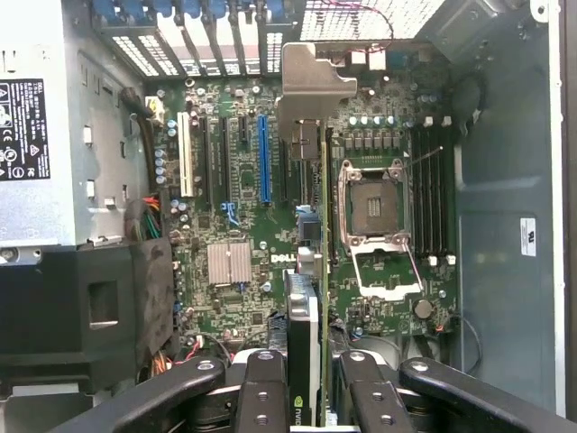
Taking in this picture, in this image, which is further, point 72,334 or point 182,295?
point 182,295

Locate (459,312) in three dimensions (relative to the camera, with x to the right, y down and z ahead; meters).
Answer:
(0.190, 0.102, 0.390)

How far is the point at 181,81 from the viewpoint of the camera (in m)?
0.372

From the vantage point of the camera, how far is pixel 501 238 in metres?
0.315

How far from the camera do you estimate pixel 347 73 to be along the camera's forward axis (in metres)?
0.375

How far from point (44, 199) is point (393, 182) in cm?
31.5

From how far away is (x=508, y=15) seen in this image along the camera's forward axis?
0.838 feet

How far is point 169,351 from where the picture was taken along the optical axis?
1.168ft

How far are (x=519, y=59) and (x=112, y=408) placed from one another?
1.131ft

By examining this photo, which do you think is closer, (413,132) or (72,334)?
(72,334)

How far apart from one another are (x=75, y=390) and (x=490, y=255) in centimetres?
35.8

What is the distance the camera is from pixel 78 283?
22.9 cm

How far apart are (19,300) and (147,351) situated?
0.332 ft

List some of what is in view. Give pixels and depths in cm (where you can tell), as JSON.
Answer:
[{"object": "gpu", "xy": [322, 270]}, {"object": "open CPU socket", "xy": [373, 203], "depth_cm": 38.4}]

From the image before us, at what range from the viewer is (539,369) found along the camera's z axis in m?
0.267

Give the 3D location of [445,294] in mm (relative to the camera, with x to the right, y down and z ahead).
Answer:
(175, 82, 391)

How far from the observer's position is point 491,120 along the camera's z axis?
32.3 centimetres

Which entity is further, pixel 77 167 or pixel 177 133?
pixel 177 133
